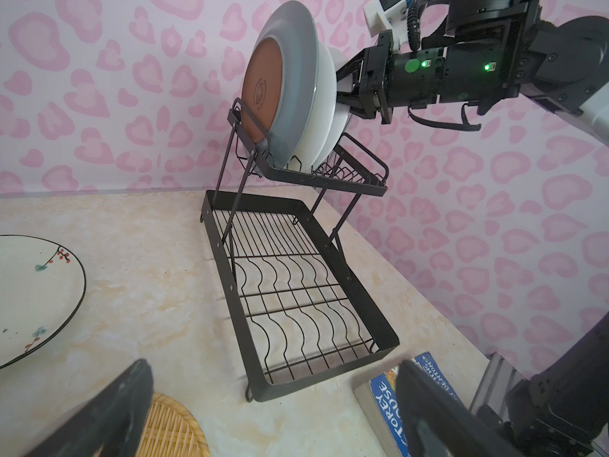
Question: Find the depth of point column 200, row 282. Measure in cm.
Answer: Maybe 45.8 centimetres.

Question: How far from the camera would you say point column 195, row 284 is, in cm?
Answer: Its depth is about 44.9 centimetres.

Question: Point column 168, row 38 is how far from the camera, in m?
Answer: Looks like 0.455 metres.

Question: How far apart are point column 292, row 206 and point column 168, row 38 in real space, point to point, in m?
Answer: Around 0.444 metres.

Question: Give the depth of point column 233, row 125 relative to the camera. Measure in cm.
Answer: Around 43.9 centimetres.

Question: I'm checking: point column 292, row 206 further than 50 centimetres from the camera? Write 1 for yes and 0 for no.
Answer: 1

